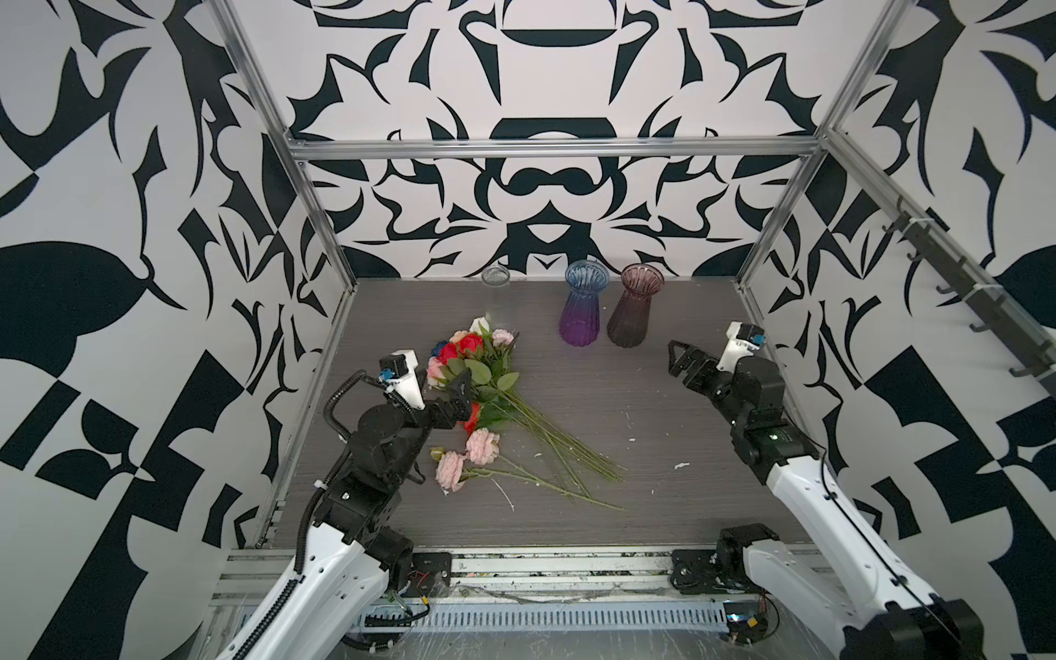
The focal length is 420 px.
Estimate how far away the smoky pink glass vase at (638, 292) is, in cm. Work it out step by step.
Opposite edges: (627, 320), (648, 264)
Physical span ≈ 14.2 cm
Span in pixels = √((648 − 627)² + (320 − 264)²) = 60 px
Distance from the camera = focal length × physical span ÷ span in pixels = 420 × 14.2 ÷ 60 = 99.4 cm
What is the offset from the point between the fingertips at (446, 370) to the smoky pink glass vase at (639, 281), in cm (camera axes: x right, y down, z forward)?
41.1, -18.4, 26.2
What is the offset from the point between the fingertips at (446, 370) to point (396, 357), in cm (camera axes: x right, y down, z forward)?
-5.1, -3.4, -11.4
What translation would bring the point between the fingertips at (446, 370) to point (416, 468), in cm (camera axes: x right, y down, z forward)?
-3.4, 14.9, -6.6
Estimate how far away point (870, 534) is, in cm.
46.4
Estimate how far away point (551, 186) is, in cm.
106.3
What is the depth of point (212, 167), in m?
0.748
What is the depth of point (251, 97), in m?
0.858
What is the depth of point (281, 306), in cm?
96.0
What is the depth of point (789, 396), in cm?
104.8
